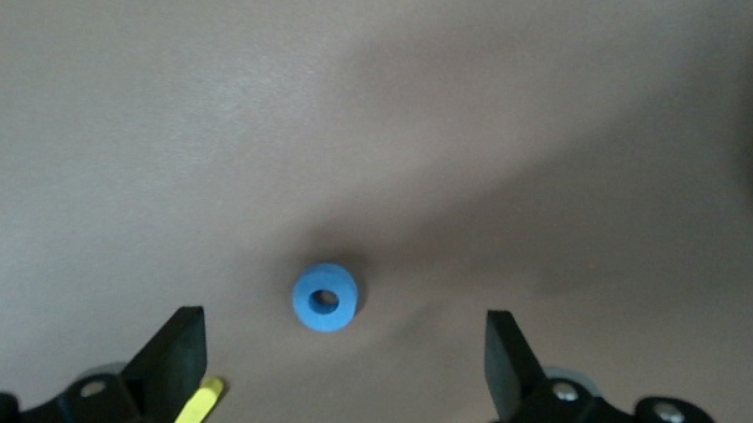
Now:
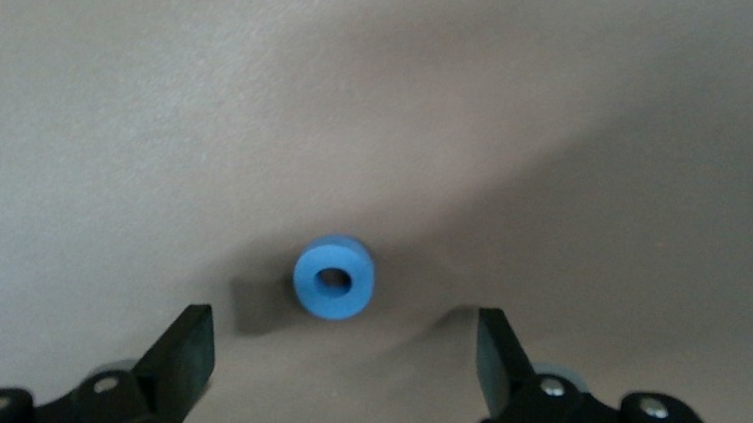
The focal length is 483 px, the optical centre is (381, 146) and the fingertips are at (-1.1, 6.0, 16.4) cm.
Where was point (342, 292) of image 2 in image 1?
[332, 309]
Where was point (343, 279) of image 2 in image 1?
[333, 299]
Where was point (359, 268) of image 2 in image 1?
[345, 289]
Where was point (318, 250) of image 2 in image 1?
[311, 276]
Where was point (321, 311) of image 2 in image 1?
[315, 325]
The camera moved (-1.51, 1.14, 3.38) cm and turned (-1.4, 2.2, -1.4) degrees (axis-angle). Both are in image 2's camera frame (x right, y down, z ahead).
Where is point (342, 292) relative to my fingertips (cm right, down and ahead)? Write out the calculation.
Same point in image 1: (332, 309)
Lens distortion: small
With the camera's turn undone = (332, 309) rotated by (1.4, -2.2, 1.4) degrees = (310, 295)
Shift in x = 310 - 342 = -32 px
Pixels from centre = 310 - 381 = -71 px
Depth = (focal length * move right - pixels from centre * move ahead) / shift = (483 * (-1.51) - (-71) * 3.38) / (-32) = (-729.33 - (-239.98)) / (-32) = -489.35 / (-32) = 15.3 cm
Right of the camera = (x - centre x) * depth / focal length = (342 - 381) * 15.3 / 483 = -1.2 cm
Down from the camera = (y - centre y) * depth / focal length = (292 - 146) * 15.3 / 483 = 4.6 cm
From the fingertips = (right, down, depth) - fingertips = (-1.2, 4.6, 15.3) - (-1.1, 6.0, 16.4) = (-0.1, -1.4, -1.1) cm
Would the fingertips close on that exact spot? maybe
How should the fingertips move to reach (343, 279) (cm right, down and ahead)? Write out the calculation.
Same point in image 1: (333, 299)
Lens distortion: small
With the camera's turn undone = (333, 299) rotated by (1.4, -2.2, 1.4) degrees = (311, 285)
Shift in x = 311 - 343 = -32 px
Pixels from centre = 311 - 381 = -70 px
Depth = (focal length * move right - pixels from centre * move ahead) / shift = (483 * (-1.51) - (-70) * 3.38) / (-32) = (-729.33 - (-236.6)) / (-32) = -492.73 / (-32) = 15.4 cm
Right of the camera = (x - centre x) * depth / focal length = (343 - 381) * 15.4 / 483 = -1.2 cm
Down from the camera = (y - centre y) * depth / focal length = (279 - 146) * 15.4 / 483 = 4.2 cm
From the fingertips = (right, down, depth) - fingertips = (-1.2, 4.2, 15.4) - (-1.1, 6.0, 16.4) = (-0.1, -1.8, -1.0) cm
Would the fingertips close on that exact spot? no
